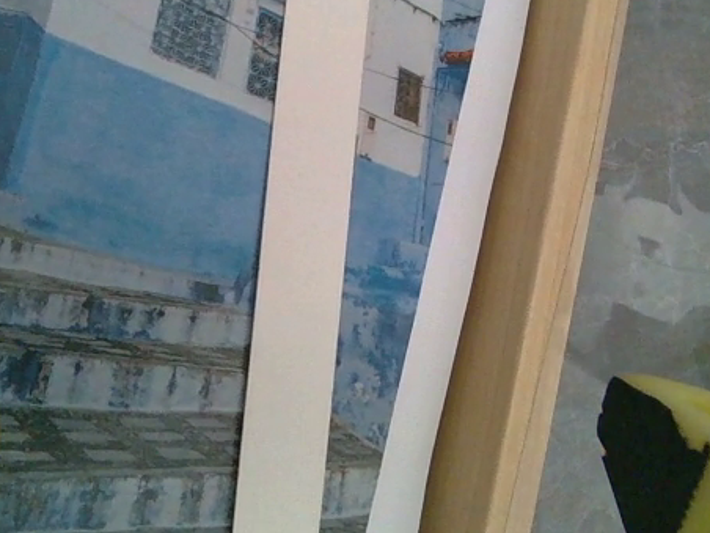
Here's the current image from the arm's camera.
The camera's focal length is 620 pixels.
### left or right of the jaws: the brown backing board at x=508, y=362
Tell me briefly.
Right, no doubt.

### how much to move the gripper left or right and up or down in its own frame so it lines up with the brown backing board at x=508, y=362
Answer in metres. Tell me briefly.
The gripper should go 0.058m right and 0.045m down.

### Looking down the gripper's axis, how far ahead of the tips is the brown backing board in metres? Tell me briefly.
0.060m.

